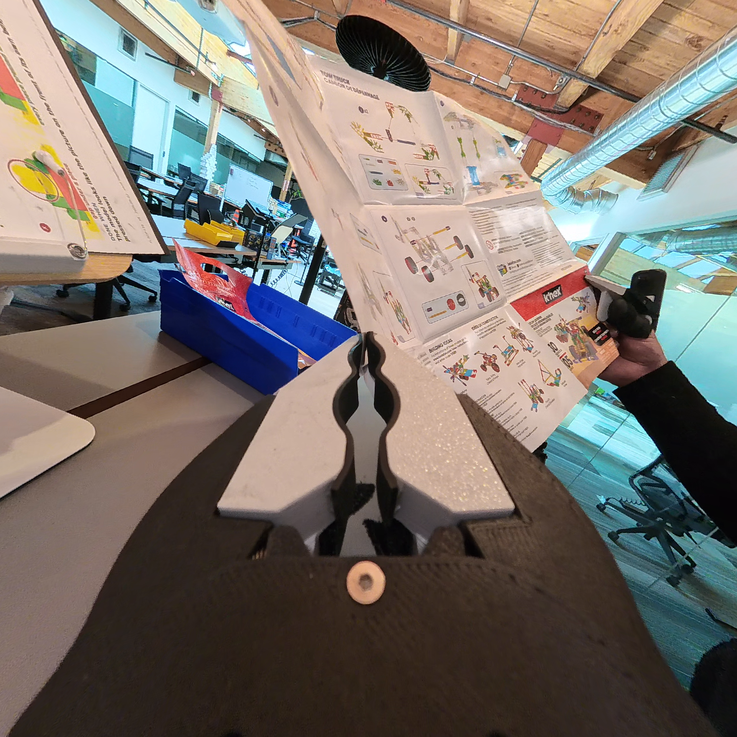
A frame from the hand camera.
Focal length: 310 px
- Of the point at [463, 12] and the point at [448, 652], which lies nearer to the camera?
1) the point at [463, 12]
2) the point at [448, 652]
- 2
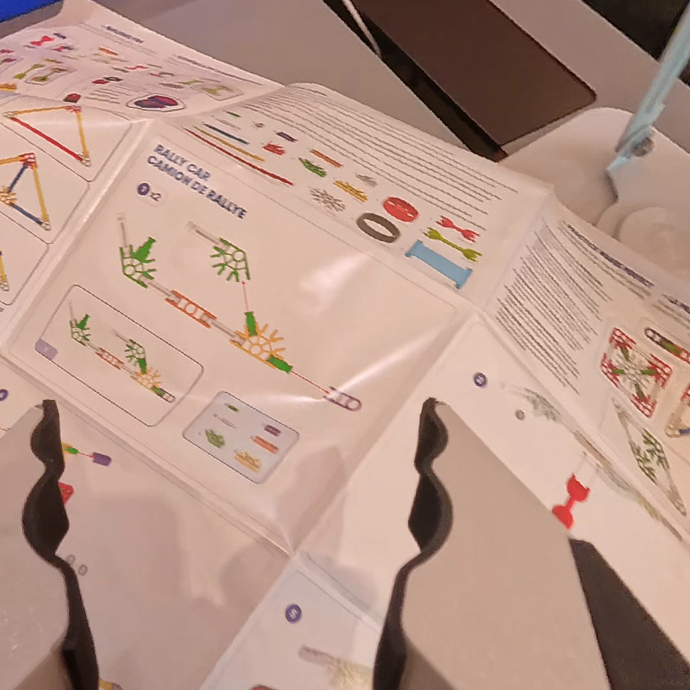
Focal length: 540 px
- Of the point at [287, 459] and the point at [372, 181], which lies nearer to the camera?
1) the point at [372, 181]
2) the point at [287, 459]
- 2
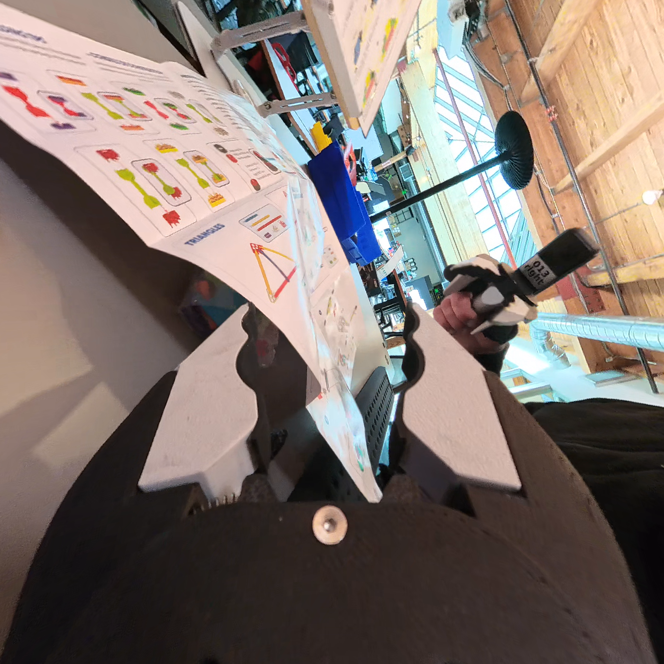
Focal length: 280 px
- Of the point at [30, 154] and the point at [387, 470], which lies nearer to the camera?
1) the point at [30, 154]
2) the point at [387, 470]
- 1
